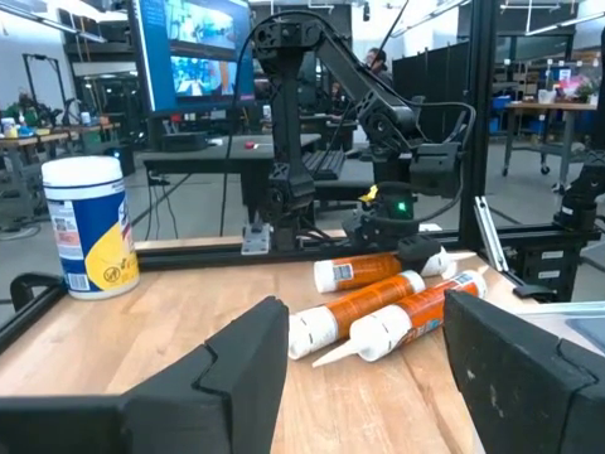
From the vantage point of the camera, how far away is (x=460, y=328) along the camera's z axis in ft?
0.296

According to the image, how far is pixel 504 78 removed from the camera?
209.27 inches

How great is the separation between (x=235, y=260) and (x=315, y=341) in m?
0.323

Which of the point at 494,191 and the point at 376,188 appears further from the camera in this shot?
the point at 494,191

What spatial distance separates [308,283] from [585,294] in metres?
2.418

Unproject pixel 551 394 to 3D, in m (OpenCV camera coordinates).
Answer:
(0.038, 0.025, 0.059)

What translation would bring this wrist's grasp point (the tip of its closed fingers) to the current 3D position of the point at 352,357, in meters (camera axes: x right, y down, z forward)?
(0.042, 0.133, 0.365)

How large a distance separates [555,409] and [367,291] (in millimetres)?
480

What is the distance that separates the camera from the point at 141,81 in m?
1.167

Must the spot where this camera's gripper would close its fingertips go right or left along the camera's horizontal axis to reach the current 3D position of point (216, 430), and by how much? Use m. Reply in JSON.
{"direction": "left", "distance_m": 0.028}

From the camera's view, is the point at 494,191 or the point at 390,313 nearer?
the point at 390,313

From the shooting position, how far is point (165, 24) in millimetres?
1218

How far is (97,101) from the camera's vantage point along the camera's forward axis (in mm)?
5309

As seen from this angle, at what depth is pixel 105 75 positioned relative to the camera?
5.344 metres

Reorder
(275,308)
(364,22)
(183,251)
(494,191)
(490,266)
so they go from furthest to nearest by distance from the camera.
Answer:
(364,22) → (494,191) → (183,251) → (490,266) → (275,308)

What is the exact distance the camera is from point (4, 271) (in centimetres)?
306.6

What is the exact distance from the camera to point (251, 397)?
0.232 ft

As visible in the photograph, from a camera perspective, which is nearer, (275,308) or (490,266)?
(275,308)

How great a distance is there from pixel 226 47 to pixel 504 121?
5.582 meters

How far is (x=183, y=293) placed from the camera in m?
0.661

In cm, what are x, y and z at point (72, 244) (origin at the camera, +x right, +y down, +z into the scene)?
(-34.3, 2.6, 62.6)

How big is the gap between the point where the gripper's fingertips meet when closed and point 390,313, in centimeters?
38.6

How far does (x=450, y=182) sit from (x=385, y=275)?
17.2 cm

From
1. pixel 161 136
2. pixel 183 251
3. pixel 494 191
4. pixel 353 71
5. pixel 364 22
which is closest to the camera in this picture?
pixel 353 71

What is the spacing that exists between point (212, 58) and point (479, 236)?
44.29 inches

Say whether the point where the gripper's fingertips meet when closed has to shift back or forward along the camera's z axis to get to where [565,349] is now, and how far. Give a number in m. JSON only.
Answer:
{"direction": "back", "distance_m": 0.042}

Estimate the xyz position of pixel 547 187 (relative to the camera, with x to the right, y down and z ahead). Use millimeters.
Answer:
(2903, -470, 4660)
